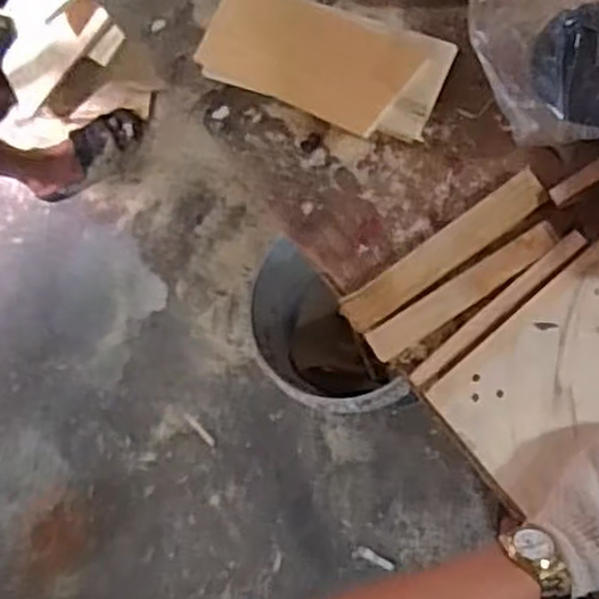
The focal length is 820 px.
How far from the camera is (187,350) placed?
160.5 cm

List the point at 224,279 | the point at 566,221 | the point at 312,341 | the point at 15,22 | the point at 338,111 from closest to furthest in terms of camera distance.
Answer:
1. the point at 566,221
2. the point at 338,111
3. the point at 312,341
4. the point at 224,279
5. the point at 15,22

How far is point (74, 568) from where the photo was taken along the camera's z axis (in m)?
1.61

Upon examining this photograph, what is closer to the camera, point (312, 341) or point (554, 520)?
point (554, 520)

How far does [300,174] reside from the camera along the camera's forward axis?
767 millimetres

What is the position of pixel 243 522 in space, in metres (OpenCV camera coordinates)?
(-0.093, 0.396, 1.502)

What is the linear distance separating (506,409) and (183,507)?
1028mm

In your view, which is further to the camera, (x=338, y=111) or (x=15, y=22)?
(x=15, y=22)

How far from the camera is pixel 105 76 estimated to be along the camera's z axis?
1699mm

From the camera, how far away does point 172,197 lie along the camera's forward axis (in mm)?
1672

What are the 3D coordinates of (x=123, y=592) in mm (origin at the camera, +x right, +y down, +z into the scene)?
(-307, 529, 1564)

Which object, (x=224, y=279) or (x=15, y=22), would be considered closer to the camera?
(x=224, y=279)

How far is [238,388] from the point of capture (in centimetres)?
155.7

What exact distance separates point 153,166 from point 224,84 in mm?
908

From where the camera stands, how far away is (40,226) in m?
1.75

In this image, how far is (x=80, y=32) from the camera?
1670 millimetres

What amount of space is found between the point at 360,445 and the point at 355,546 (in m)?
0.17

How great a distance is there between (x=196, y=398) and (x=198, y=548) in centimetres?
26.7

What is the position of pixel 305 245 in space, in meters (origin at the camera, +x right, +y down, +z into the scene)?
(0.008, -0.049, 0.745)

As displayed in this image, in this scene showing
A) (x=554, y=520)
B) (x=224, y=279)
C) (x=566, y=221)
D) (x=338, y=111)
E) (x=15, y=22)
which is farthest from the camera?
(x=15, y=22)

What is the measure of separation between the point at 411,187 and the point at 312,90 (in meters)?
0.13

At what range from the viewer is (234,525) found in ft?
4.95

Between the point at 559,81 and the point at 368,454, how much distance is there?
93.9 cm
